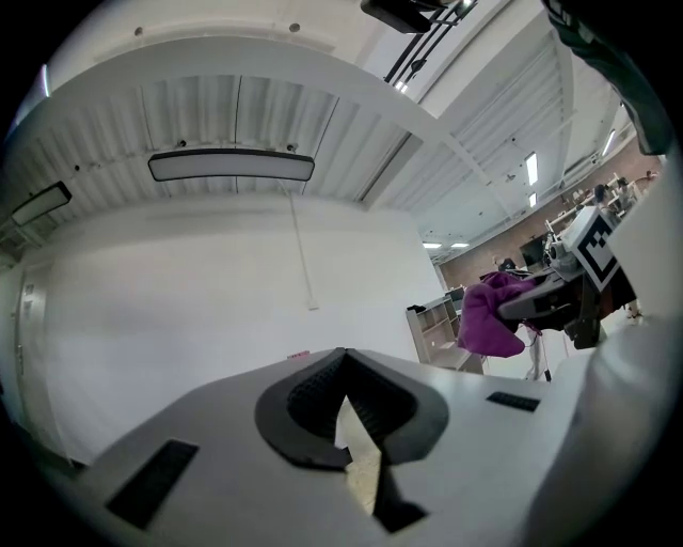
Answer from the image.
How far into the scene is the spot at pixel <430, 322>, counting from the camera? Roughly is fine. Don't use digits.
Answer:
six feet
If I'm looking through this camera, how far away is the spot at pixel <446, 347>? Roughly is fine. Don't use digits.
Answer:
five feet
depth of the spot at pixel <300, 324>
Roughly is fine. Don't use digits.
Answer:
four feet
Determine whether the spot at pixel <275, 244> or the spot at pixel <447, 276> is closer to the camera.
Answer:
the spot at pixel <275, 244>
From where this photo was taken, how far away is the spot at pixel <240, 208>? Roughly is fine. Don't use digits.
Answer:
four feet
How far away from the viewer does the spot at pixel <274, 354> sit? Roughly is fine. Don't use digits.
Answer:
three feet
